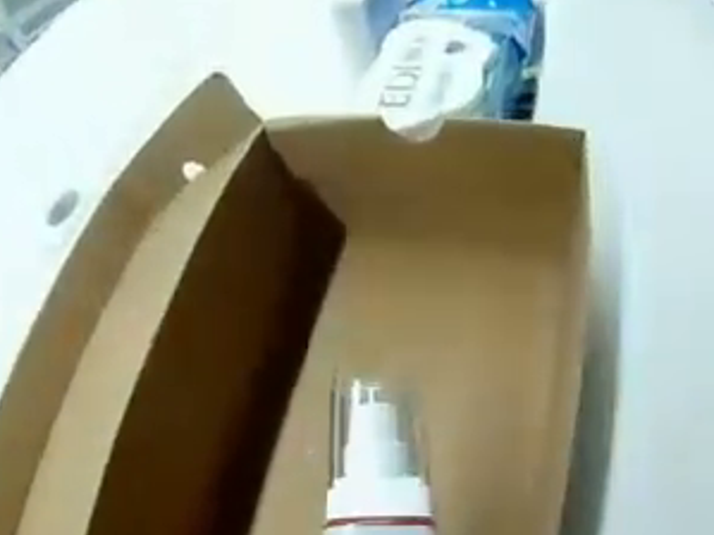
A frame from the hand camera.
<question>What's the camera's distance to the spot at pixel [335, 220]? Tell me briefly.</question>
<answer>Somewhere near 11.5 inches.</answer>
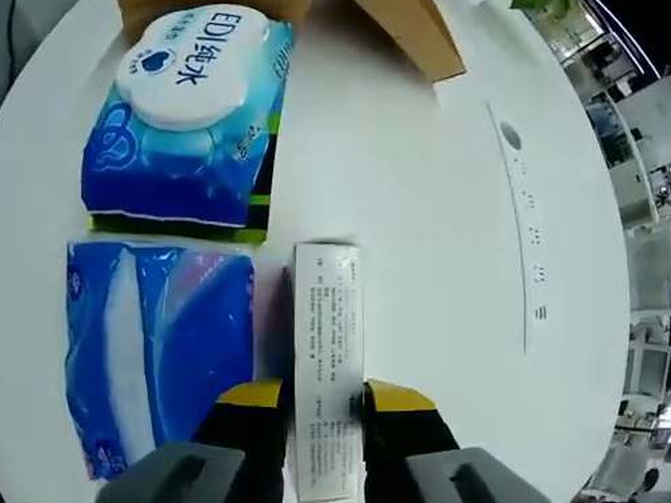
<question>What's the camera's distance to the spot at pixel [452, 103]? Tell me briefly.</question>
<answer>Somewhere near 9.9 inches.</answer>
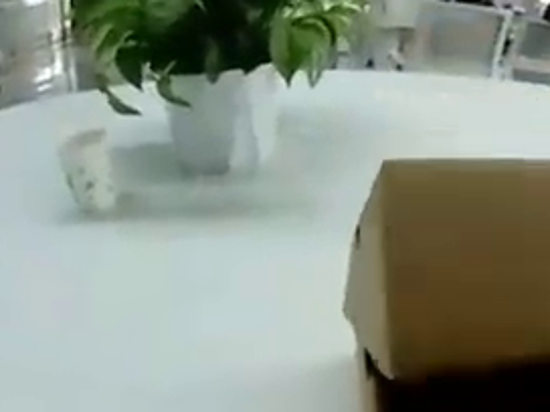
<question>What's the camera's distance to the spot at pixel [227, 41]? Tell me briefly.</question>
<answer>Somewhere near 17.1 inches.</answer>
